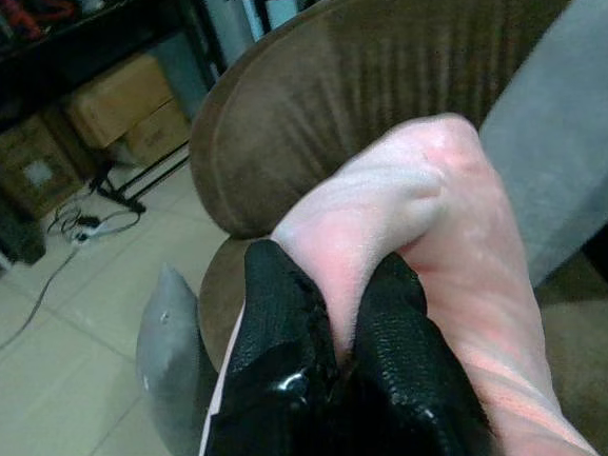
In terms of distance from the camera, by what margin does the spot at (327, 12) exceed the spot at (526, 87)?
a) 263 millimetres
b) 517 millimetres
=> a
What's the distance to the spot at (349, 297) from the camera position?
a) 121 millimetres
b) 71 millimetres
c) 42 millimetres
d) 25 millimetres
=> b
How big is the depth gap between the spot at (571, 260) and the spot at (586, 27)?
a) 15 millimetres
b) 33 millimetres
c) 160 millimetres
d) 73 millimetres
=> c
If I'm looking through this camera, how far away is the spot at (353, 138)?
a) 799 millimetres
b) 1550 millimetres
=> a
